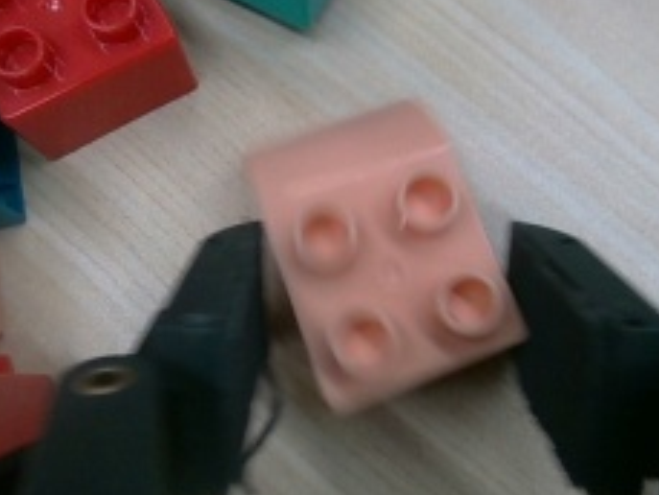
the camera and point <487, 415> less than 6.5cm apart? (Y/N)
N
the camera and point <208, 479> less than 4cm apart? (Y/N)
N
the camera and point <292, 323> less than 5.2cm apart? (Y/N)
N
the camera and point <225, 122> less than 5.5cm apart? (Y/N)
N
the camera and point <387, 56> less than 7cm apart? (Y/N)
N
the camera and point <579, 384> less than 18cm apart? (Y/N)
Y
